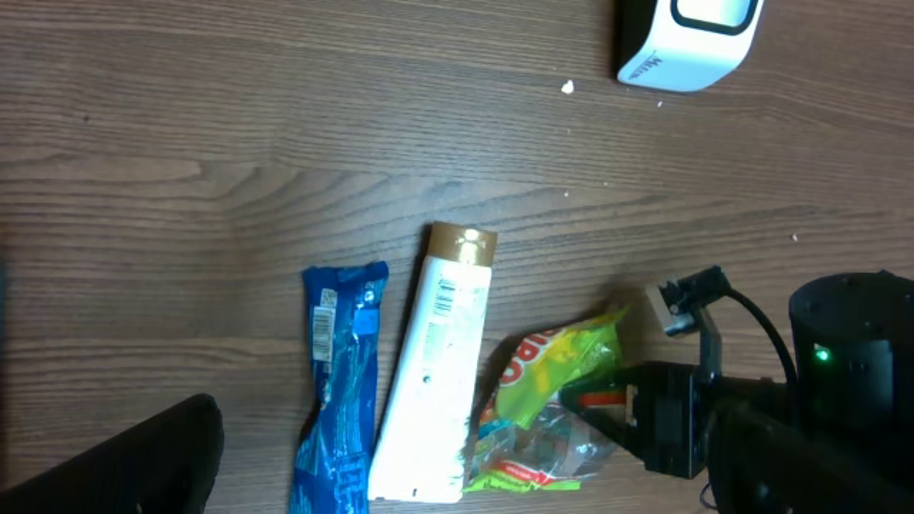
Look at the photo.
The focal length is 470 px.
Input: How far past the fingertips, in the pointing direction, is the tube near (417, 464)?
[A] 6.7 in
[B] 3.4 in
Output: [A]
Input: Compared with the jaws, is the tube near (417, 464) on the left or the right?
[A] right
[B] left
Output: [B]
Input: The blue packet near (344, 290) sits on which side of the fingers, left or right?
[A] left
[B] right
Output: [A]
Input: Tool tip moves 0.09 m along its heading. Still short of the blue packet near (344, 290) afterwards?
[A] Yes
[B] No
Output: [A]
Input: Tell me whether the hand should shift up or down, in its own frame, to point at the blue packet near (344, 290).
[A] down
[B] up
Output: [A]
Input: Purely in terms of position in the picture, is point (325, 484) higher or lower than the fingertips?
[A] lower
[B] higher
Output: [A]
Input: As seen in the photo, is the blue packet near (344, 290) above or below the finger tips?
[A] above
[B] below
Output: [A]
